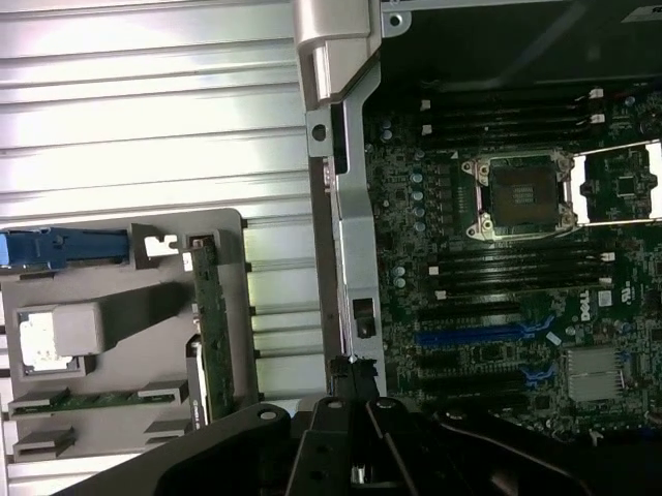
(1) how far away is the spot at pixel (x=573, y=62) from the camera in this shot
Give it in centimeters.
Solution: 30.6
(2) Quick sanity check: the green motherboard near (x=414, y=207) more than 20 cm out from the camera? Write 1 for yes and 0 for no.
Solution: 1
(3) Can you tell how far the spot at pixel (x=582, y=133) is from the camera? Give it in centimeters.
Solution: 34.5
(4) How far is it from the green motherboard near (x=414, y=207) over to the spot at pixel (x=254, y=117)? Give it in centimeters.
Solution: 16.3
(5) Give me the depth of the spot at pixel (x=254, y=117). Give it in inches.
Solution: 14.3
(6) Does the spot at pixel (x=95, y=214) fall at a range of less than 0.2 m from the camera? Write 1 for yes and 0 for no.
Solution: 0
